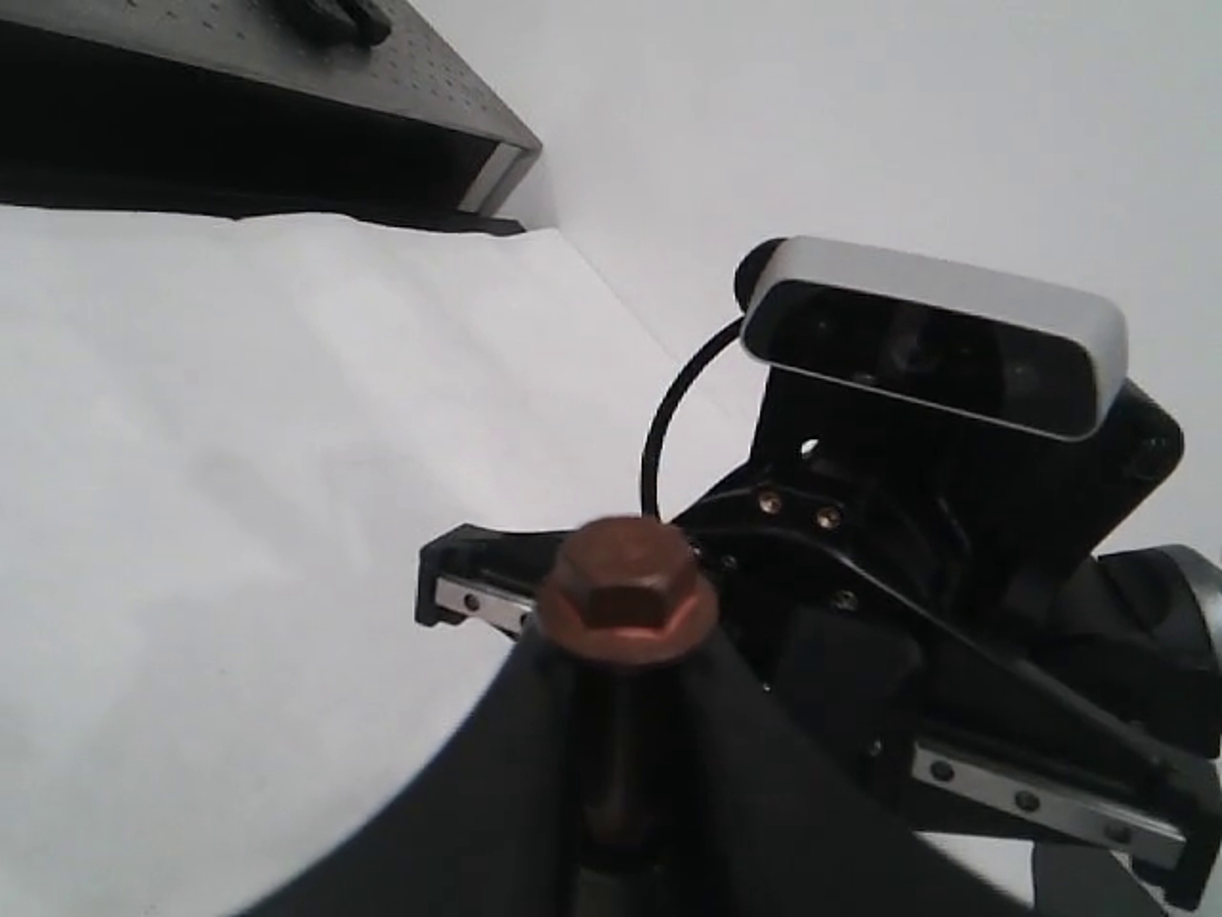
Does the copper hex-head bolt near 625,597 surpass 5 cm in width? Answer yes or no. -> No
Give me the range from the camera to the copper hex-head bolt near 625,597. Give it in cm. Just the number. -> 9.6
